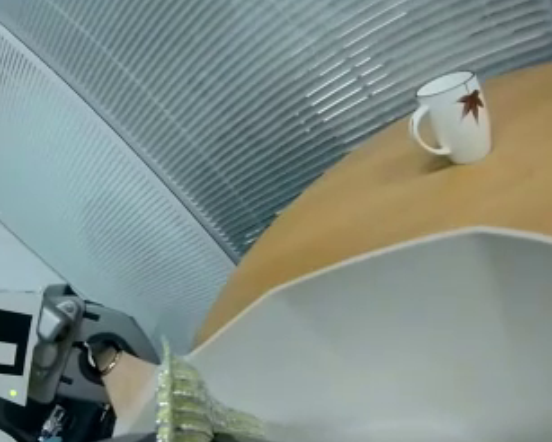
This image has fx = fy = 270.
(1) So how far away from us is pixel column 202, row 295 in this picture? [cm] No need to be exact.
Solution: ~113 cm
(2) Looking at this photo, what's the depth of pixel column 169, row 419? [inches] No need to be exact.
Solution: ~3 in
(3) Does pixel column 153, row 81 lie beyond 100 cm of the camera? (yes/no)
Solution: no
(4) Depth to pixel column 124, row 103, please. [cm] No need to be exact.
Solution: ~71 cm
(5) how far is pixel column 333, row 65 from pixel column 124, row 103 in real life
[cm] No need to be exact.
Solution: ~55 cm
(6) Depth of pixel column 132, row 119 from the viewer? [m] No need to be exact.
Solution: ~0.74 m
